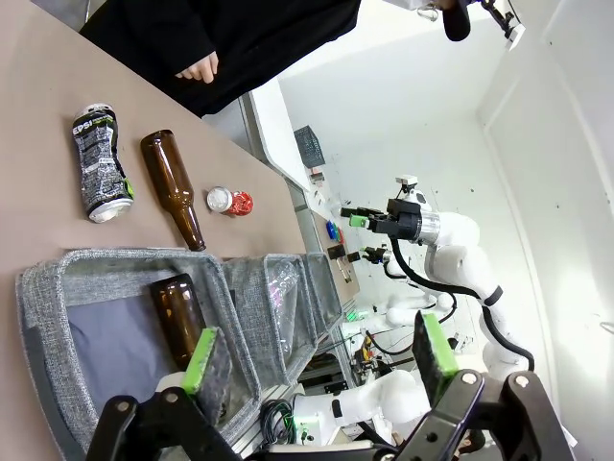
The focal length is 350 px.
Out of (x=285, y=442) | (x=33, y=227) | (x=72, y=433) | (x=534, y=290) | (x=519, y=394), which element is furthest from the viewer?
(x=534, y=290)

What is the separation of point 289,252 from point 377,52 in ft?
5.727

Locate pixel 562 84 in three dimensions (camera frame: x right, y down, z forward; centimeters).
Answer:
(165.6, -98.5, 167.0)

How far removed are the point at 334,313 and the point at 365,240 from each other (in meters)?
2.511

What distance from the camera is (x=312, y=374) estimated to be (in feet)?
7.348

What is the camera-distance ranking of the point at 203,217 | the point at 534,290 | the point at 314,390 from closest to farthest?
1. the point at 203,217
2. the point at 314,390
3. the point at 534,290

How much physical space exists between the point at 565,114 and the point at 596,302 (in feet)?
4.865

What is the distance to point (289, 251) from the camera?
3.533 ft

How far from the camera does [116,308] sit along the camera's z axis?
345mm

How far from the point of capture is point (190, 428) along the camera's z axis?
0.081 m

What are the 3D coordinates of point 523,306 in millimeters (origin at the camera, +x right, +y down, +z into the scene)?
(2365, 778, 3259)

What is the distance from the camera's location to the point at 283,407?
3.054 feet

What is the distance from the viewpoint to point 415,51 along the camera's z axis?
7.007ft

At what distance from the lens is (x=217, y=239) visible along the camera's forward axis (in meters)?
0.647

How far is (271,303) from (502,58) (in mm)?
2815

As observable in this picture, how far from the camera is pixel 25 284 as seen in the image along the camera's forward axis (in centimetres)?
21.2

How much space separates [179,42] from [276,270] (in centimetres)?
46.8

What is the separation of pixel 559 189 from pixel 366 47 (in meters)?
1.849

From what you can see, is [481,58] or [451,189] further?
[451,189]

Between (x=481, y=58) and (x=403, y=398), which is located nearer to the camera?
(x=403, y=398)

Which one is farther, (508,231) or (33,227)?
(508,231)

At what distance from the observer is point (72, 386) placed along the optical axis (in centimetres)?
20.3

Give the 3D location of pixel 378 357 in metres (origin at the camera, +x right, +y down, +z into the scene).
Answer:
(0.530, 0.912, 2.465)
